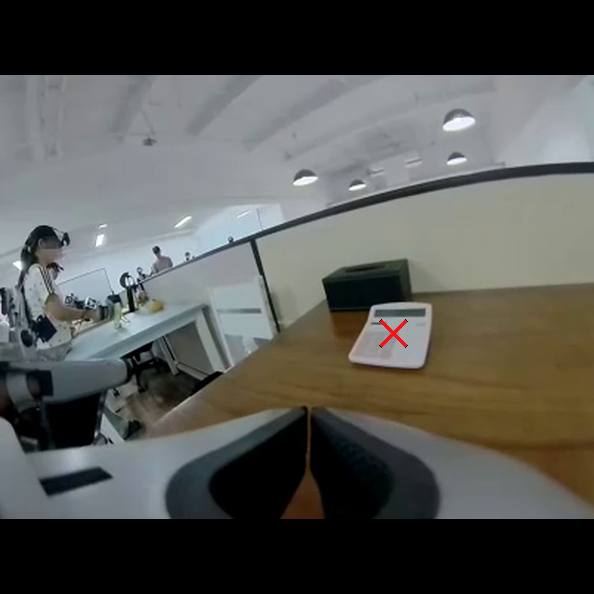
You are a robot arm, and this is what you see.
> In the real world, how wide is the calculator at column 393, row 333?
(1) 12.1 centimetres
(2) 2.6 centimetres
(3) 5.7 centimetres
1
